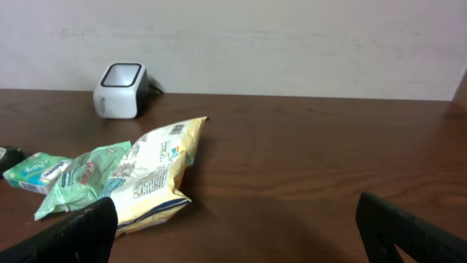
Question: Which of the image's two halves, right or left, should you print if you want the green pouch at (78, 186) out of the print?
Answer: right

Question: In the picture, is moving to the green pouch from the centre a move away from or towards the right edge?
Answer: away from

